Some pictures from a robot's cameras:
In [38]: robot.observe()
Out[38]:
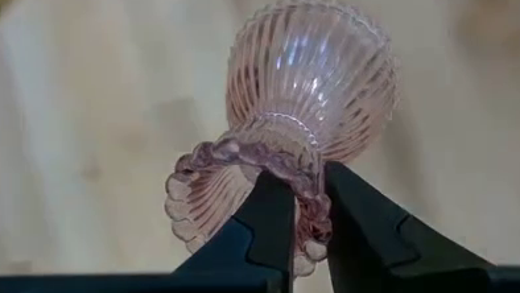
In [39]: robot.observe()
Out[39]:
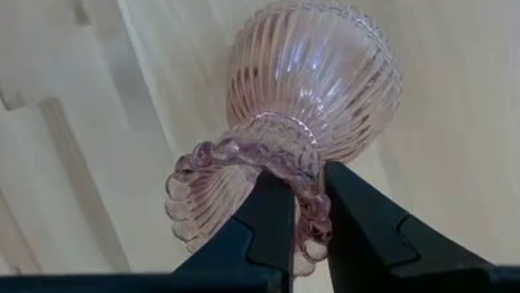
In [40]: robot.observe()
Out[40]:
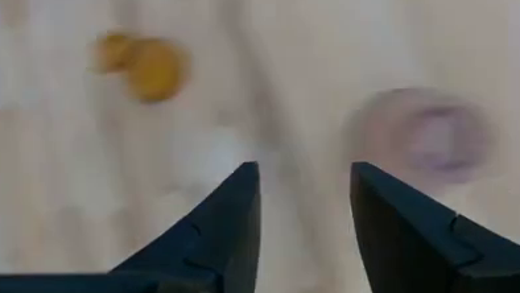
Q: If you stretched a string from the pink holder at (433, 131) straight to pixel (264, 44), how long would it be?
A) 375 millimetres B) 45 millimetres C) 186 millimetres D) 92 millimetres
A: C)
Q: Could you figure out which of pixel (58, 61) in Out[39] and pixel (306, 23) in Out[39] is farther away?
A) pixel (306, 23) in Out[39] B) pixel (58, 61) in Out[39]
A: B)
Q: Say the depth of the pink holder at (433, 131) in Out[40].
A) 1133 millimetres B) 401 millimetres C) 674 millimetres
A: B)
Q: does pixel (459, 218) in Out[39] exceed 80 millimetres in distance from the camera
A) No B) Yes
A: B)
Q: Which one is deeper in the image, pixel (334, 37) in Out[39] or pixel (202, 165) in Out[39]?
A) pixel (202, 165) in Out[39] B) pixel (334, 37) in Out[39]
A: B)
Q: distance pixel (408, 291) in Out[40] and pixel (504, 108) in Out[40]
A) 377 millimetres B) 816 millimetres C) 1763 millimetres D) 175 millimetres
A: A)
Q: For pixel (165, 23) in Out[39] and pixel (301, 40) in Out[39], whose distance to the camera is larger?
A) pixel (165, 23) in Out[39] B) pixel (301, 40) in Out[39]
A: A)
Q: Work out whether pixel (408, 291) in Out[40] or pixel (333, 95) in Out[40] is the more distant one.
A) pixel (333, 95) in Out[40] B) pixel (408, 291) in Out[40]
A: A)
